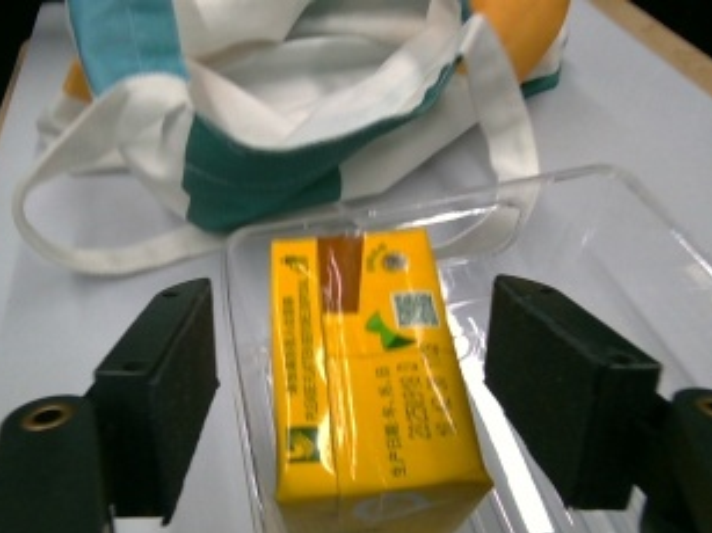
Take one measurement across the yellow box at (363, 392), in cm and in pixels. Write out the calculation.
True span ≈ 3.8 cm
Edges: (273, 396), (463, 389)
Span in pixels = √((463 - 273)² + (396 - 389)²) = 190 px
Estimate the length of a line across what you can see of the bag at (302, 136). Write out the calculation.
True span ≈ 23.3 cm
Edges: (56, 136), (532, 136)
Span in pixels = 532 - 56 = 476 px
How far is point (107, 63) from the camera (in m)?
0.257
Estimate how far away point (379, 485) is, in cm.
9.1
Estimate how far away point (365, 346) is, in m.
0.108
